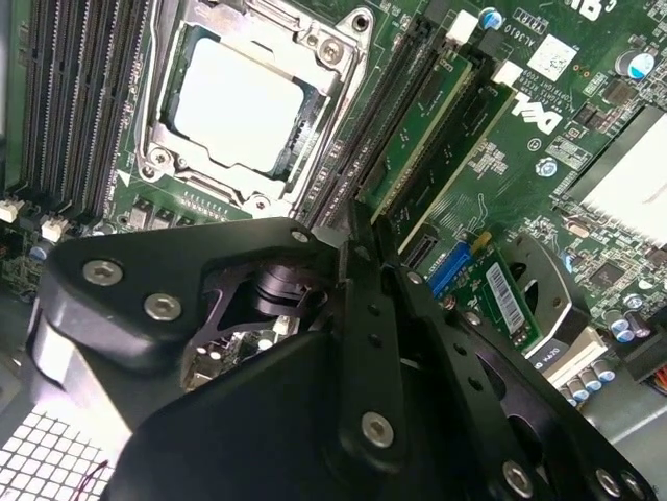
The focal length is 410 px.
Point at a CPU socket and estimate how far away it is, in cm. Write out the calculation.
Pixel: (263, 78)
Edges: (164, 70), (340, 121)
Size in the image = sqrt((340 - 164)**2 + (121 - 70)**2) = 183 px
Actual size ~ 6.9 cm
Distance = focal length * actual size / size in the image = 410 * 6.9 / 183 = 15.5 cm
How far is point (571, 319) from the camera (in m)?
0.125
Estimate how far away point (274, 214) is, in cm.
18.8
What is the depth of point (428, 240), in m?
0.183
